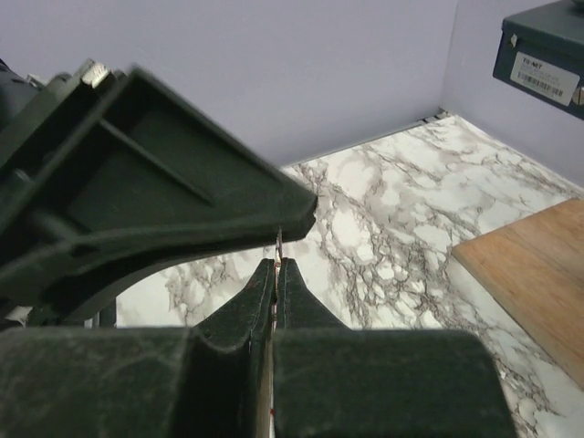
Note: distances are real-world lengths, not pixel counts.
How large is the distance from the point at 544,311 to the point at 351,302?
0.219 m

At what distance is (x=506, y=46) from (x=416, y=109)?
554mm

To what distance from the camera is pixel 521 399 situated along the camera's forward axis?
0.355 metres

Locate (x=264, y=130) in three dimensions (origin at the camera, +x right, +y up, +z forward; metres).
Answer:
(-0.057, 0.169, 0.676)

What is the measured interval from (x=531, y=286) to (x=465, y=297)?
7.7cm

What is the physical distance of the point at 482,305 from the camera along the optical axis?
0.434 metres

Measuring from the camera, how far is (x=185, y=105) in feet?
0.437

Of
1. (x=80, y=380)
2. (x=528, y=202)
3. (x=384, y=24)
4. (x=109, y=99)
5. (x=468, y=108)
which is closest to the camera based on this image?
(x=80, y=380)

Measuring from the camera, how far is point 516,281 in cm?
43.6

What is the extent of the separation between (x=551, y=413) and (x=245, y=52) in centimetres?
60.8

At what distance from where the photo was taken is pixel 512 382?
0.366m

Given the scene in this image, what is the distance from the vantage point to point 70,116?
12.6cm

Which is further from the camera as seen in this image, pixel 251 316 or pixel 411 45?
pixel 411 45

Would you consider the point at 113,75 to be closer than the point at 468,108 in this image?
Yes

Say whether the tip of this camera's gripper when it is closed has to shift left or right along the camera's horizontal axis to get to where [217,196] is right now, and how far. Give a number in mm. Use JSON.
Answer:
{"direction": "left", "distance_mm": 23}

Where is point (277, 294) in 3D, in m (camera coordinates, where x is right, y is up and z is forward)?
(-0.005, -0.021, 0.104)

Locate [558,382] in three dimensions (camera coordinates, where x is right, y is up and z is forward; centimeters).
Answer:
(27.0, -16.5, 36.2)

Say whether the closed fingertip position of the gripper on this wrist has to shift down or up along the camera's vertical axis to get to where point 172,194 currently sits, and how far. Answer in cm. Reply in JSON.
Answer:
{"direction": "up", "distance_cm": 3.0}

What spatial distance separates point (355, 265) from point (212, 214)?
0.386 m

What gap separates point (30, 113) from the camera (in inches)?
4.76

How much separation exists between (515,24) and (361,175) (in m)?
0.400

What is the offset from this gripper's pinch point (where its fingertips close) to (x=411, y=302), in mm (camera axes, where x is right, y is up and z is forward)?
(153, -83, 299)

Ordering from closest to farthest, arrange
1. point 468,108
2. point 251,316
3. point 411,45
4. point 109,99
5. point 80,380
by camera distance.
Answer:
point 80,380
point 251,316
point 109,99
point 411,45
point 468,108

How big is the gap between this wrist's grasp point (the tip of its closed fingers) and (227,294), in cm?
35.9

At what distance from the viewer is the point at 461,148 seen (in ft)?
2.182

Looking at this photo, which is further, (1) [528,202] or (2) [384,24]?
(2) [384,24]

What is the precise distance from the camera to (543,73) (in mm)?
238
